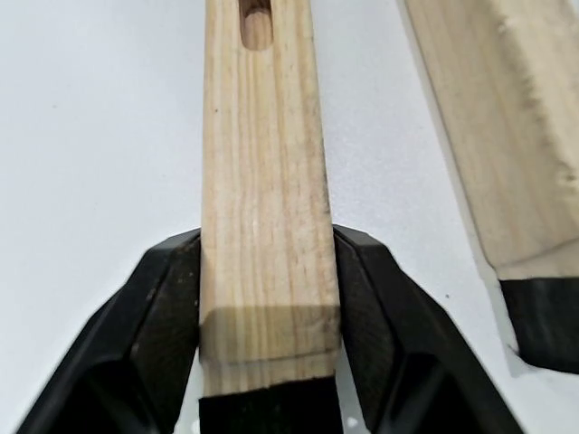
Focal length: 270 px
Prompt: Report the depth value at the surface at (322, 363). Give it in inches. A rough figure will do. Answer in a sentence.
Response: In this image, the depth of the surface at (322, 363) is roughly 3 inches.

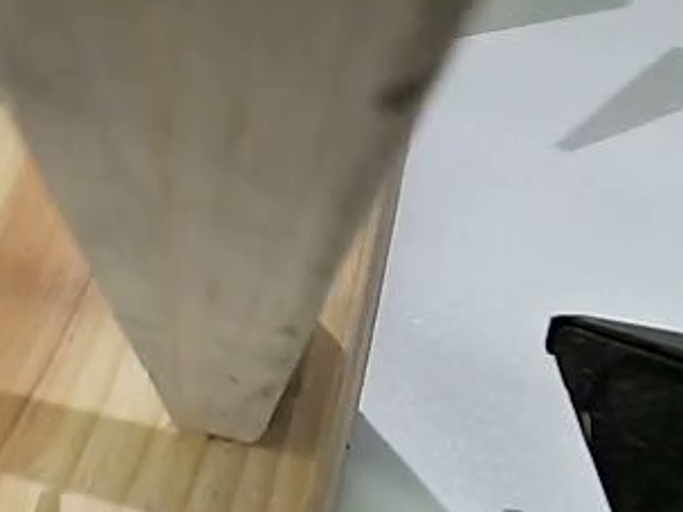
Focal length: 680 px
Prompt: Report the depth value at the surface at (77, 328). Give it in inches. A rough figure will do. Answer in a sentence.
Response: In this image, the depth of the surface at (77, 328) is roughly 6 inches.

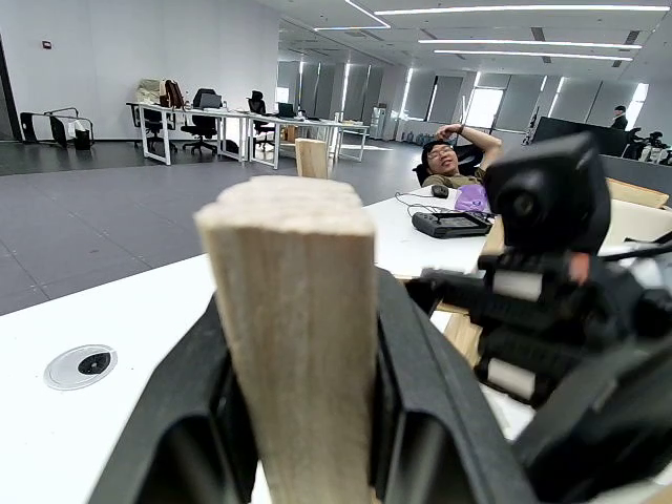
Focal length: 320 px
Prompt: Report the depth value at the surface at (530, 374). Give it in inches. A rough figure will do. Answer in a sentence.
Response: In this image, the depth of the surface at (530, 374) is roughly 6 inches.

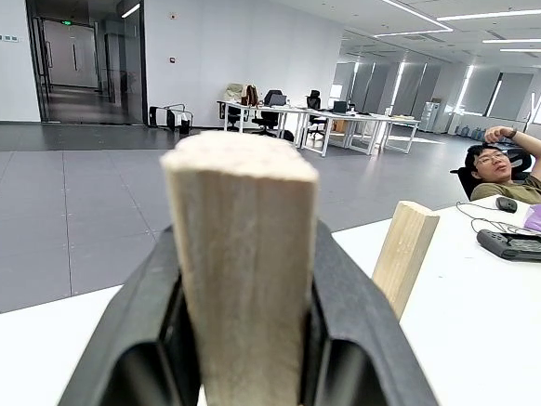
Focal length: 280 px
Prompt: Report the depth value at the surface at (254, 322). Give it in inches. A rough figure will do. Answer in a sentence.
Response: In this image, the depth of the surface at (254, 322) is roughly 2 inches.

